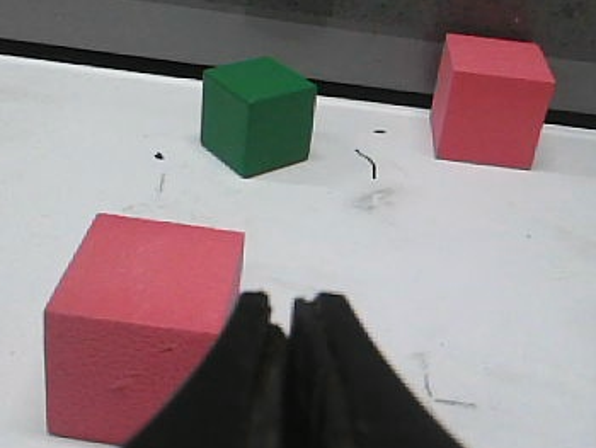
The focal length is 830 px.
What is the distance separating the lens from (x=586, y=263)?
438 mm

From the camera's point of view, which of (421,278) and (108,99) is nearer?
(421,278)

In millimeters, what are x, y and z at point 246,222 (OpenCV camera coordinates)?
(-27, -1, 437)

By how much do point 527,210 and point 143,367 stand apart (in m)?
0.27

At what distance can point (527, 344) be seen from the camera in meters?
0.38

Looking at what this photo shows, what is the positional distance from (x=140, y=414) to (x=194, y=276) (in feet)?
0.17

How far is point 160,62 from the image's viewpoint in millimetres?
579

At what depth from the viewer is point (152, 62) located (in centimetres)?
58.0

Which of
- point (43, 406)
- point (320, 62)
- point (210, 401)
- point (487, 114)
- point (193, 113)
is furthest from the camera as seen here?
point (320, 62)

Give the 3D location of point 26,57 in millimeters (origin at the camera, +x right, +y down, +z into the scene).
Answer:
(-189, -116, 578)

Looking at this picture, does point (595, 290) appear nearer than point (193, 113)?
Yes

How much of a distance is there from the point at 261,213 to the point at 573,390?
17.7cm

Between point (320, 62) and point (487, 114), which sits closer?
point (487, 114)

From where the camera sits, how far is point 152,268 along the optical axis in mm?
299

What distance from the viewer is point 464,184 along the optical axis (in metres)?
0.49

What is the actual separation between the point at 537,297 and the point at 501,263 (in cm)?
2.9

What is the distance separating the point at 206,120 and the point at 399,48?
15.2 centimetres

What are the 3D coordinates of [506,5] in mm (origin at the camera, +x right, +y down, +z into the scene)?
(133, -139, 526)

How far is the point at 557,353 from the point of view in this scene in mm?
378

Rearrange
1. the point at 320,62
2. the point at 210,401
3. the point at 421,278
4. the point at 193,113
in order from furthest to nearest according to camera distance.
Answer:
the point at 320,62 > the point at 193,113 > the point at 421,278 > the point at 210,401

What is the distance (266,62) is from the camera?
1.594 feet

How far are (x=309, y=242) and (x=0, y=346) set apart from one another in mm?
156

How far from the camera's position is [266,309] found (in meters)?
0.12
